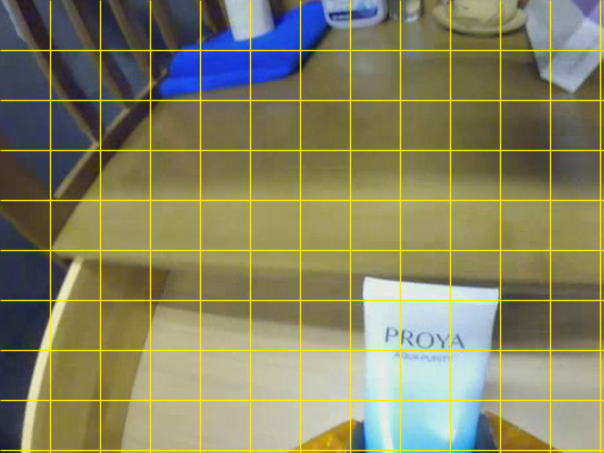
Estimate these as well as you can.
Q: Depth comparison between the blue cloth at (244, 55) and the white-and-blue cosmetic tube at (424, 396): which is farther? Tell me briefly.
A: The blue cloth, I'd say.
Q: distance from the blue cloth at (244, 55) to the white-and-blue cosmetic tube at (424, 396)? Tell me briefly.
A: Around 341 mm.
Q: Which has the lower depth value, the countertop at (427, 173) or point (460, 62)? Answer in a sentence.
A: The countertop at (427, 173) is the nearer one.
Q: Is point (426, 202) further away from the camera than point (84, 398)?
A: No.
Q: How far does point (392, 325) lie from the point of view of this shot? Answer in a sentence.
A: That's 118 mm.
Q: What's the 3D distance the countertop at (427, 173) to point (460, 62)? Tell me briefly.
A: 154 mm
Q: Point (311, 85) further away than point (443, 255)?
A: Yes.
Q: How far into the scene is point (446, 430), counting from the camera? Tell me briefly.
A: Looks like 110 mm.
